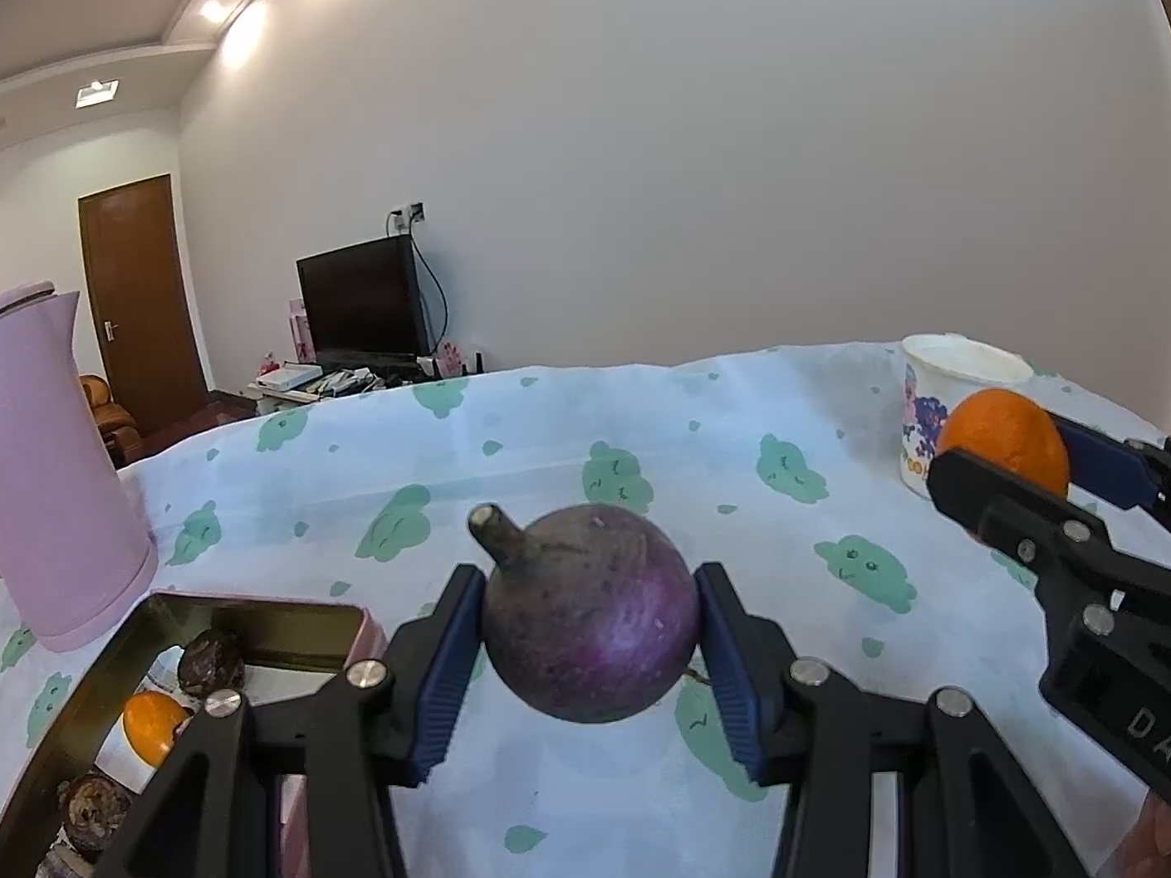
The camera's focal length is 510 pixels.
1. Quick check: width of the purple fruit? Use a full sentence.
Side to side, the width of the purple fruit is about 1.8 inches.
2. What's the camera's distance to the tin? Use a full sentence.
Along the camera's viewing axis, the tin is 7.3 inches out.
3. Camera distance of the cloud-print tablecloth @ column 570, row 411? Use a full sentence.
The picture puts the cloud-print tablecloth at a depth of 14.1 inches.
